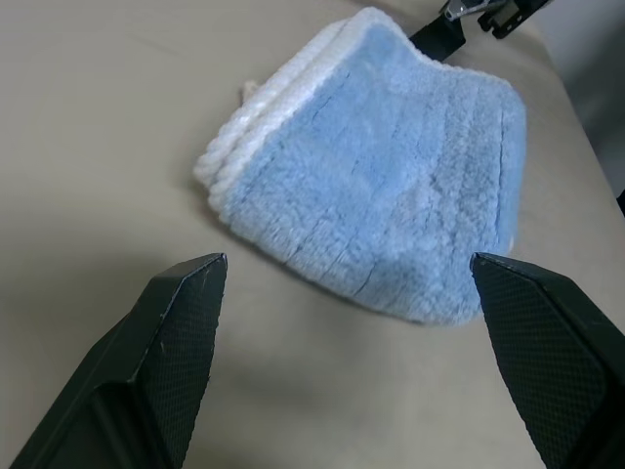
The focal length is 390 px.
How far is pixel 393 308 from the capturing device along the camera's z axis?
0.451 feet

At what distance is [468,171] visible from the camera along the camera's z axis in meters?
0.17

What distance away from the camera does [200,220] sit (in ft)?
0.44

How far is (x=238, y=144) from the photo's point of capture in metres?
0.13

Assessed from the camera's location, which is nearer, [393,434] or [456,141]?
[393,434]

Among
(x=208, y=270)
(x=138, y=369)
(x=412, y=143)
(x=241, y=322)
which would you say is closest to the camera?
(x=138, y=369)

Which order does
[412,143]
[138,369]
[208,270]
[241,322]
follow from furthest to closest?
[412,143] → [241,322] → [208,270] → [138,369]

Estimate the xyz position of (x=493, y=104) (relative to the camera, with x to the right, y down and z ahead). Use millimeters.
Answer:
(94, -69, 199)

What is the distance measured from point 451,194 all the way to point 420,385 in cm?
7.6

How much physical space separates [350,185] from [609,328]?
92mm

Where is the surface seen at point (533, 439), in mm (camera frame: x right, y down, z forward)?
(44, 40, 75)

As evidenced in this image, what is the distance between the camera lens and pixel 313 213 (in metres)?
0.13

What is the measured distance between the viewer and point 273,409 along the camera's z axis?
0.11 meters

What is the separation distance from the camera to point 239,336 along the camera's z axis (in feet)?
0.39

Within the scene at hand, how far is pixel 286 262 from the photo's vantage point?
134 millimetres

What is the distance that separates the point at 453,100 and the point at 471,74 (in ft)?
0.10

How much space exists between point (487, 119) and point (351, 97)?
75 mm

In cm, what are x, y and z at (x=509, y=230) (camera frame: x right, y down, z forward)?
(7.9, -0.2, 15.4)

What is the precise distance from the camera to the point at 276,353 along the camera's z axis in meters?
0.12

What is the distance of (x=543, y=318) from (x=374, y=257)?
2.60 inches

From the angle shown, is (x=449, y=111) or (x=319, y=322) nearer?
(x=319, y=322)

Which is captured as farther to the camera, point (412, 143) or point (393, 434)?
point (412, 143)

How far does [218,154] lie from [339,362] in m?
0.08
